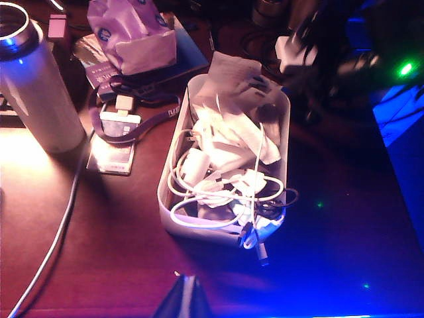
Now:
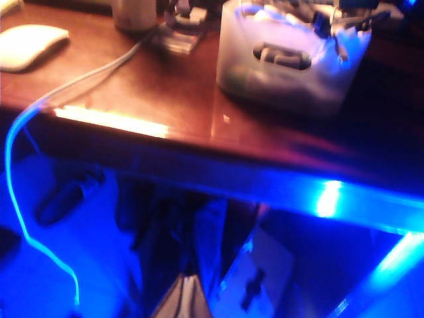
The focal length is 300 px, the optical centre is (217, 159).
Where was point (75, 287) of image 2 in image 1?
hidden
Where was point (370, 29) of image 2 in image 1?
[282, 211]
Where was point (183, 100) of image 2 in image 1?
[137, 260]
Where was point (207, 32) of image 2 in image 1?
[139, 135]
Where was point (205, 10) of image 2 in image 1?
[131, 99]
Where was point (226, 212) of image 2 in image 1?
hidden
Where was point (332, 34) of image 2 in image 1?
[253, 229]
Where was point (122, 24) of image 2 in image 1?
[51, 150]
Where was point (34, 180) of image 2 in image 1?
out of view
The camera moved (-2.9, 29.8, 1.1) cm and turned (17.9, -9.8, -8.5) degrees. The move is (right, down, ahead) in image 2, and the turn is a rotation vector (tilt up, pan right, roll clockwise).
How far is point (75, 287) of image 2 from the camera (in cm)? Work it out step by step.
In image 1: hidden, so can't triangulate
Depth ≈ 93.3 cm
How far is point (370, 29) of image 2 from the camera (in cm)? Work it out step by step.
In image 1: (282, 211)
Lens distortion: small
Corrected for the turn = (282, 211) rotated by (-17.9, 9.8, 8.5) degrees = (332, 339)
Shift in y = 339 - 29 = 310 px
Pixels from centre = 339 - 159 = 180 px
Depth = (focal length × move down - pixels from centre × move ahead) / shift = (300 × 29.8 - 180 × 1.1) / 310 = (8940 - 198) / 310 = 8742 / 310 = 28.2 cm
